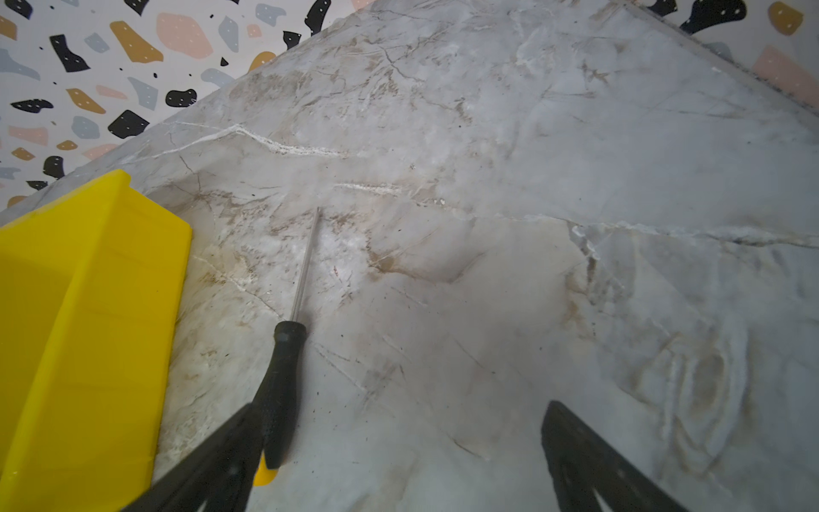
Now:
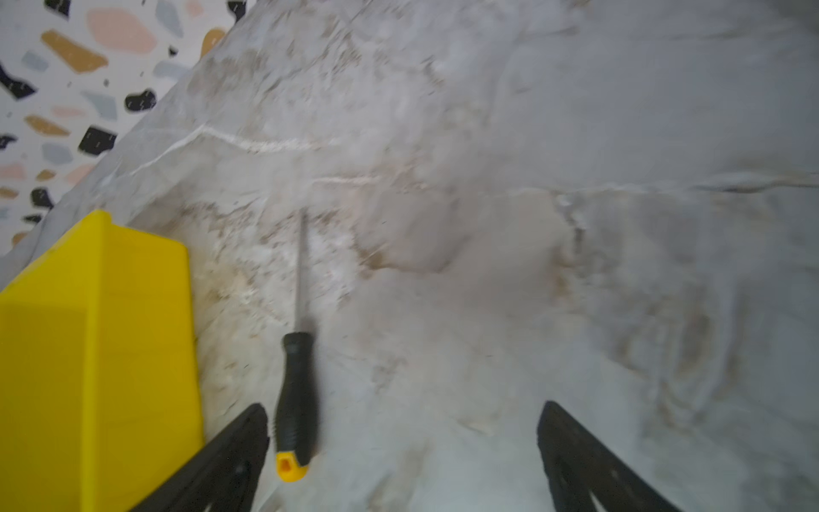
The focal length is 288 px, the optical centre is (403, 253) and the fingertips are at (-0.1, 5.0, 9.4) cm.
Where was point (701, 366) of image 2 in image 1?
[715, 407]
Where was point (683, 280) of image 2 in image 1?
[694, 319]
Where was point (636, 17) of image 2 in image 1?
[648, 92]
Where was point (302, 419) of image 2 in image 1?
[279, 415]
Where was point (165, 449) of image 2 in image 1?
[115, 431]
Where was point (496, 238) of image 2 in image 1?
[511, 257]
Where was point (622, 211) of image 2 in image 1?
[634, 247]
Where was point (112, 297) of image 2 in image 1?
[110, 254]
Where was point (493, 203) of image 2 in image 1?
[510, 225]
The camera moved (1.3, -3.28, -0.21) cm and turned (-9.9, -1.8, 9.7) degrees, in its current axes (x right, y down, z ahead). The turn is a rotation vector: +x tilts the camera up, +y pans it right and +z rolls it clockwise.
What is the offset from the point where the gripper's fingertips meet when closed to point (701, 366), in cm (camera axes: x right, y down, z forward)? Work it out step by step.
In image 1: (715, 407)
Lens distortion: small
Without the rotation = (715, 407) rotated by (9.9, 1.8, -9.7) degrees = (733, 300)
Parallax in y = 300 - 366 = -66 px
Pixels from centre = 300 - 253 = 47 px
Depth = (focal length * move down - pixels from centre * move ahead) / parallax = (288 * (-3.28) - 47 * (-0.21)) / (-66) = (-944.64 - (-9.87)) / (-66) = -934.77 / (-66) = 14.2 cm
Right of the camera: about 14.7 cm
Down from the camera: about 5.2 cm
Offset = (right, down, depth) - fingertips = (14.7, 5.2, 14.2) - (-0.1, 5.0, 9.4) = (14.8, 0.2, 4.8) cm
Between the fingers? no
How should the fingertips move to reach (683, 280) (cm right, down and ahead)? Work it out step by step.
In image 1: (694, 319)
Lens distortion: small
Without the rotation = (694, 319) rotated by (9.9, 1.8, -9.7) degrees = (713, 218)
Parallax in y = 218 - 280 = -62 px
Pixels from centre = 218 - 253 = -35 px
Depth = (focal length * move down - pixels from centre * move ahead) / parallax = (288 * (-3.28) - (-35) * (-0.21)) / (-62) = (-944.64 - 7.35) / (-62) = -951.99 / (-62) = 15.4 cm
Right of the camera = (x - centre x) * depth / focal length = (683 - 403) * 15.4 / 288 = 15.0 cm
Down from the camera = (y - centre y) * depth / focal length = (280 - 253) * 15.4 / 288 = 1.4 cm
Offset = (right, down, depth) - fingertips = (15.0, 1.4, 15.4) - (-0.1, 5.0, 9.4) = (15.1, -3.6, 6.0) cm
Between the fingers? no
